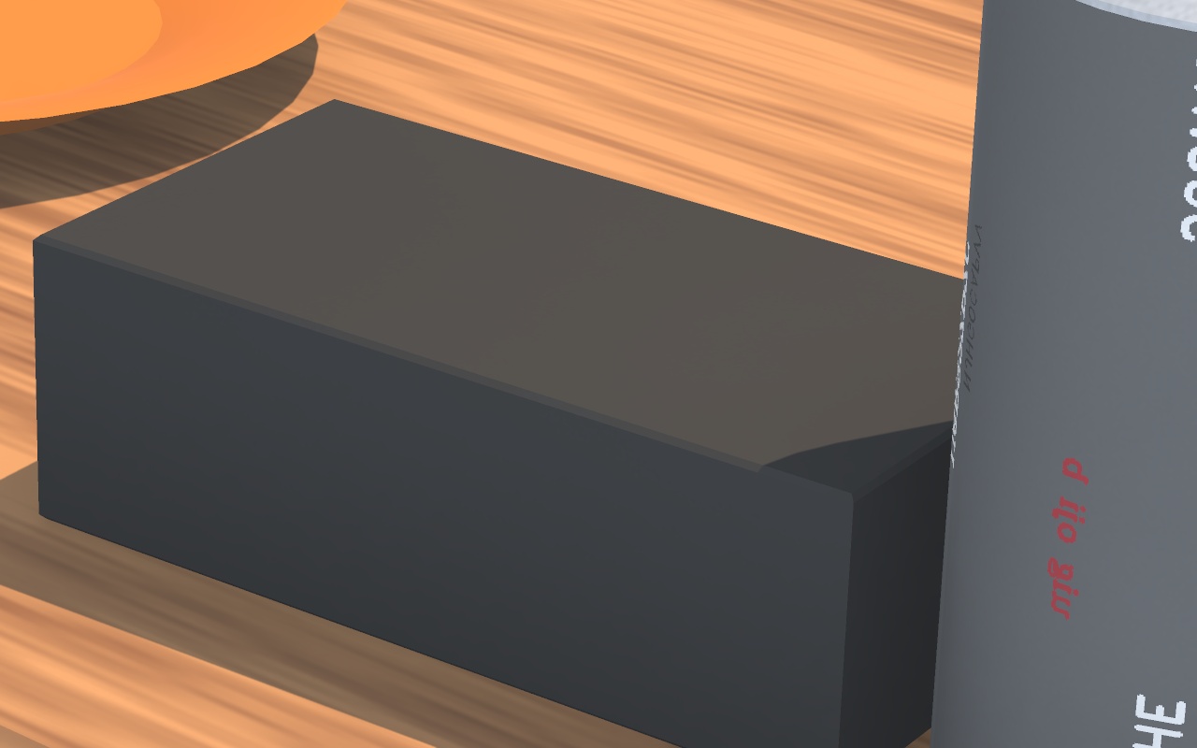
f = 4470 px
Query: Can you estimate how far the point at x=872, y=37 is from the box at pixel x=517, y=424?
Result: 266 mm
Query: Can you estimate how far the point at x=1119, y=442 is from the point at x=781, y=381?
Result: 73 mm
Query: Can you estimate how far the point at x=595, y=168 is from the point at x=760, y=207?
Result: 32 mm
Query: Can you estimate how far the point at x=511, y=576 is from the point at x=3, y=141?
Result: 212 mm
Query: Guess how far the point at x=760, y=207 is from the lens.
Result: 753 mm
